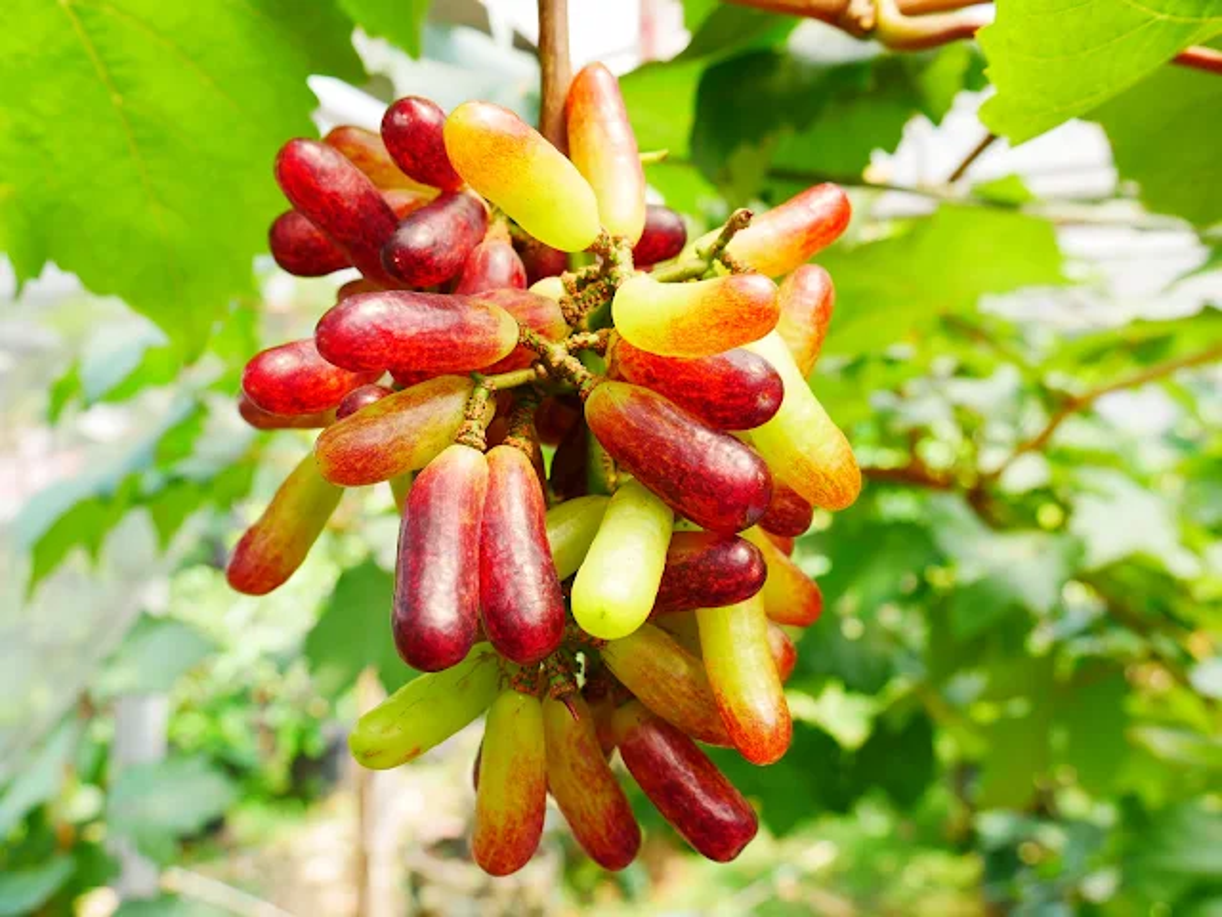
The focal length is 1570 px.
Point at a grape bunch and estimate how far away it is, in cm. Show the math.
Pixel: (623, 438)
Edge pixels: (463, 106), (709, 856)
Span in the image = sqrt((709 - 463)**2 + (856 - 106)**2) = 789 px
True span ~ 16.4 cm
Depth = focal length * true span / span in the image = 1570 * 16.4 / 789 = 32.6 cm
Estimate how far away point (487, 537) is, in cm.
29.6
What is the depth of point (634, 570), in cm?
29.9
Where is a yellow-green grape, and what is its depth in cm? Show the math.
Pixel: (510, 786)
Edge pixels: (503, 874), (518, 692)
Span in the image = sqrt((518 - 503)**2 + (874 - 692)**2) = 183 px
True span ~ 3.8 cm
Depth = focal length * true span / span in the image = 1570 * 3.8 / 183 = 32.6 cm
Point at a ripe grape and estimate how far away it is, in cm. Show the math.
Pixel: (440, 560)
Edge pixels: (426, 671), (455, 444)
Span in the image = sqrt((455 - 426)**2 + (671 - 444)**2) = 229 px
True span ~ 4.2 cm
Depth = focal length * true span / span in the image = 1570 * 4.2 / 229 = 28.8 cm
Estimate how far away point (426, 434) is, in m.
0.315
